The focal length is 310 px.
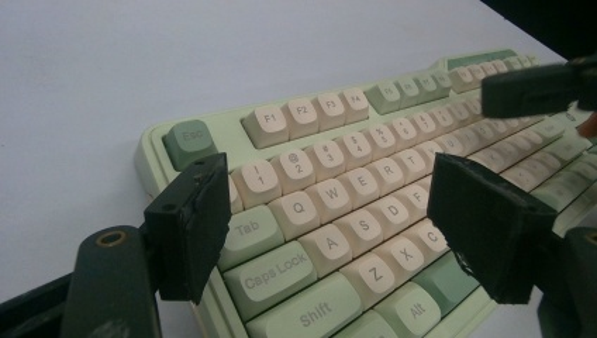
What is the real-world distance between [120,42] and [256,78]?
0.095 m

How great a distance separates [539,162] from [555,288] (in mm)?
181

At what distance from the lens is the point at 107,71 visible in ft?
0.620

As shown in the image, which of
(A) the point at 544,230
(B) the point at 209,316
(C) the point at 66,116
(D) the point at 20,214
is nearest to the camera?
(A) the point at 544,230

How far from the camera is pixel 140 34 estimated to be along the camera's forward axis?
219 mm

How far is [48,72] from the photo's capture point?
17.6 centimetres

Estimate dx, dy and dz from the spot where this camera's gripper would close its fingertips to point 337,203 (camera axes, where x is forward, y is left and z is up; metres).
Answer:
(0.024, -0.007, -0.013)

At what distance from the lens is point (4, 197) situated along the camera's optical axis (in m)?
0.129

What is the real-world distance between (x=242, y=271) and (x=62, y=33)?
0.206 m

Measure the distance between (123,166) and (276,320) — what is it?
10.9 centimetres

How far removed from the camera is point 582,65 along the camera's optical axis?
0.542 feet

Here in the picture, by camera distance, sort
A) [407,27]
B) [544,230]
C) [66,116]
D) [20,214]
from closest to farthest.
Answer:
[544,230]
[20,214]
[66,116]
[407,27]

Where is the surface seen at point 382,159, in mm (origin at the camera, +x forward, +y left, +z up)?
(159, -43, 5)

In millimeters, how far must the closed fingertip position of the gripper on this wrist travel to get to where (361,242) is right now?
37

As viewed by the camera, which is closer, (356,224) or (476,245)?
(476,245)

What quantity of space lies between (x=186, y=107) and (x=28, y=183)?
0.086 m

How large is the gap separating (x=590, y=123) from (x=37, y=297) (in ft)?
1.166

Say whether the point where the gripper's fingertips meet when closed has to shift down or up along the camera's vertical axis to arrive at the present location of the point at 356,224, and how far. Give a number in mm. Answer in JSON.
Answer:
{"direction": "down", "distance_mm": 22}

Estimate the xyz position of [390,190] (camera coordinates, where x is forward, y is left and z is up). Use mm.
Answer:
(155, -47, -11)

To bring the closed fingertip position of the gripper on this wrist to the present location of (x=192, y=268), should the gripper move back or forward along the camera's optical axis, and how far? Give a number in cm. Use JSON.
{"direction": "back", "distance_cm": 4.3}

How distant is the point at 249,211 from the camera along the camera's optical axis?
4.71 inches

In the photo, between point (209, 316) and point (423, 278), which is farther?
point (423, 278)

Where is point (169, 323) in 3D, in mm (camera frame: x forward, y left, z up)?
(118, 50, -60)

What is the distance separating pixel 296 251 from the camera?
0.116 m

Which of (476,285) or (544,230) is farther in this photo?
(476,285)

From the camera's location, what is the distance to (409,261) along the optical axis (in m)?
0.127

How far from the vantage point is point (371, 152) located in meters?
0.158
